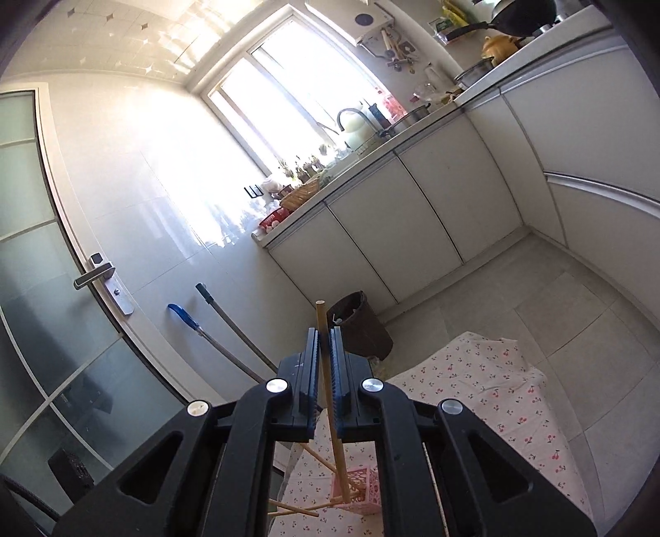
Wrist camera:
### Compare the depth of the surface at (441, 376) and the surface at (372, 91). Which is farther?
the surface at (372, 91)

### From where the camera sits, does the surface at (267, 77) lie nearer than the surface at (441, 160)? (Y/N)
N

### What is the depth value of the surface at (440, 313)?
44.5 inches

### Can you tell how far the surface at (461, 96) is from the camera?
28.8 inches

